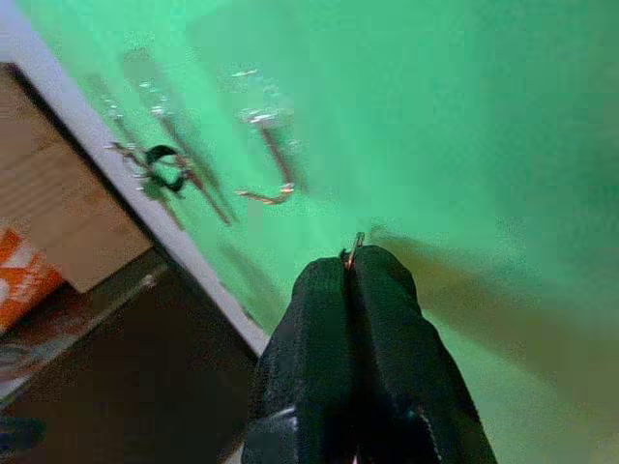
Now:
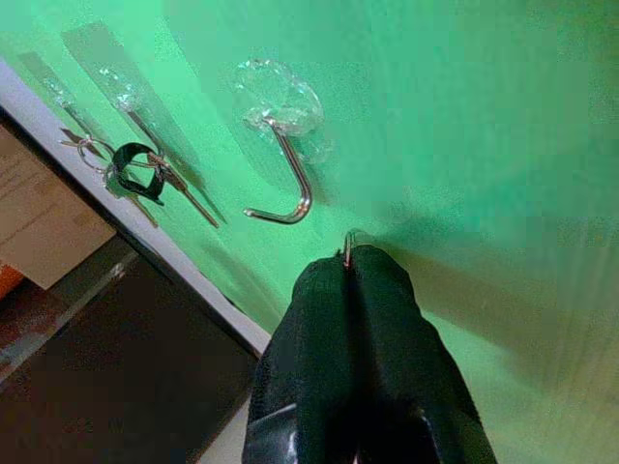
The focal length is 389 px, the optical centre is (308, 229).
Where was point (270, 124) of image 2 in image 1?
[257, 121]
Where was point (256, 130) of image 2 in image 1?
[248, 127]
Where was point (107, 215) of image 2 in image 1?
[145, 227]
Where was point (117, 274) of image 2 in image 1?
[148, 283]
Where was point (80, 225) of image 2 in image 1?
[120, 236]
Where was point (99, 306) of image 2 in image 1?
[127, 313]
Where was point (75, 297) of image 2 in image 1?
[107, 302]
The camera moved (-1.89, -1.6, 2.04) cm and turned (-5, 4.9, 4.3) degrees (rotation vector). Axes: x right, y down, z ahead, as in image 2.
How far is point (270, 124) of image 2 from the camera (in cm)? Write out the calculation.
In image 1: (257, 121)
Lens distortion: small
With the camera's turn undone = (257, 121) rotated by (5, -4.9, -4.3) degrees = (211, 87)
Parallax in x = 211 - 270 = -59 px
Pixels from centre = 211 - 308 = -97 px
Depth = (focal length * move right - pixels from centre * move ahead) / parallax = (389 * (-1.89) - (-97) * 2.04) / (-59) = (-735.21 - (-197.88)) / (-59) = -537.33 / (-59) = 9.1 cm
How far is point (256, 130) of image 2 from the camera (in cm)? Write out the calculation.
In image 1: (248, 127)
Lens distortion: small
With the camera's turn undone = (248, 127) rotated by (5, -4.9, -4.3) degrees = (202, 94)
Parallax in x = 202 - 256 = -54 px
Pixels from centre = 202 - 308 = -106 px
Depth = (focal length * move right - pixels from centre * move ahead) / parallax = (389 * (-1.89) - (-106) * 2.04) / (-54) = (-735.21 - (-216.24)) / (-54) = -518.97 / (-54) = 9.6 cm
